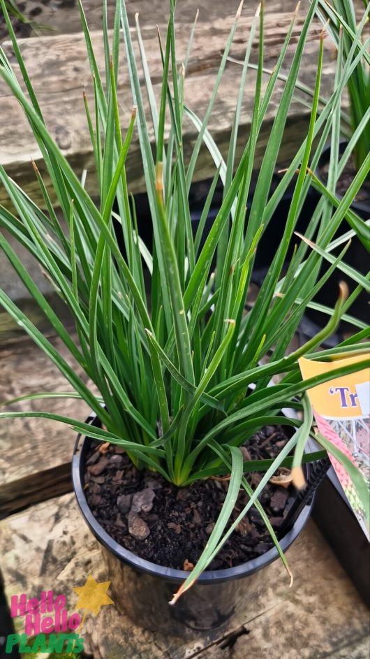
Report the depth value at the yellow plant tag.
401 millimeters
